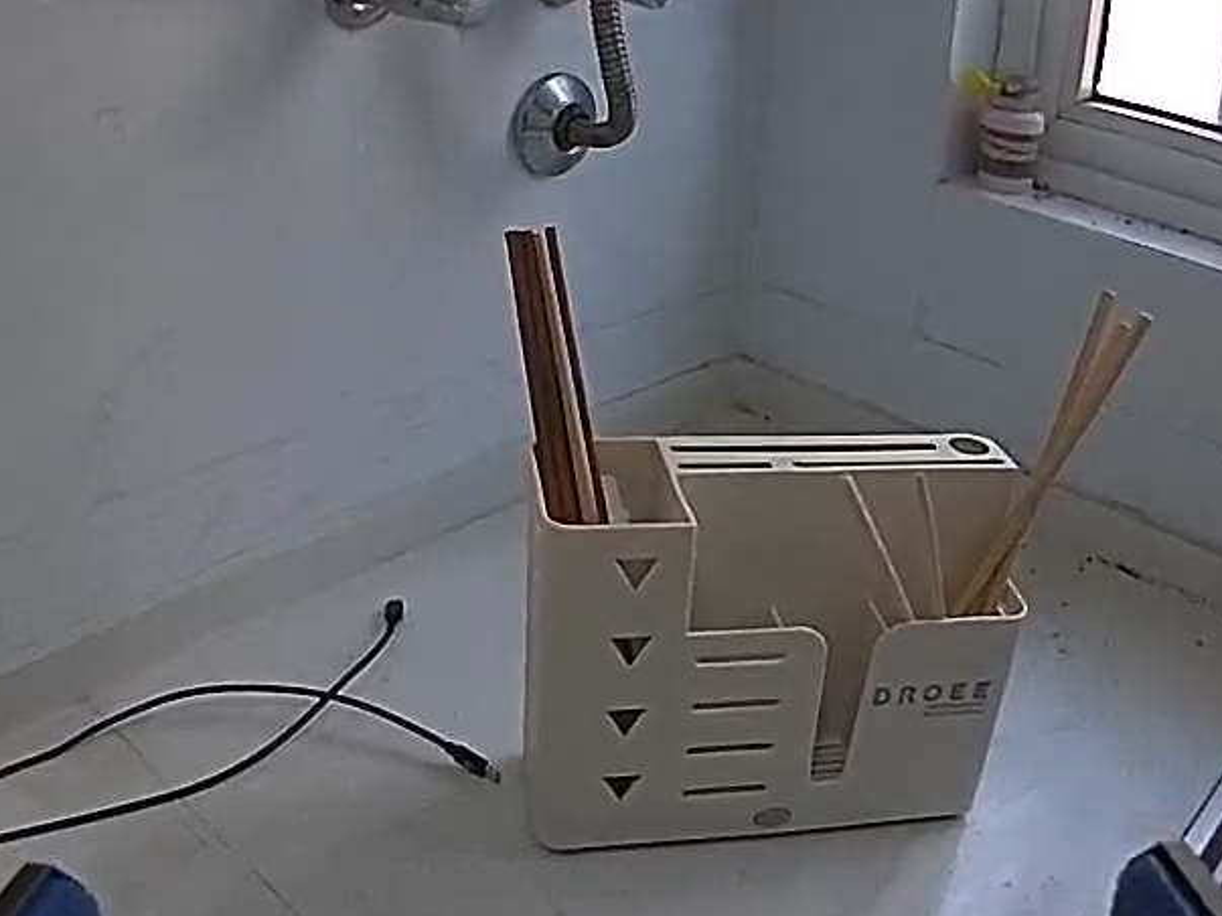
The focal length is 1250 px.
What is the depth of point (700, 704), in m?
0.52
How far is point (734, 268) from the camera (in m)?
0.93
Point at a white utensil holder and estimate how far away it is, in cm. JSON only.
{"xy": [728, 667], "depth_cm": 50.9}
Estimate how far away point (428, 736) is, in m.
0.61
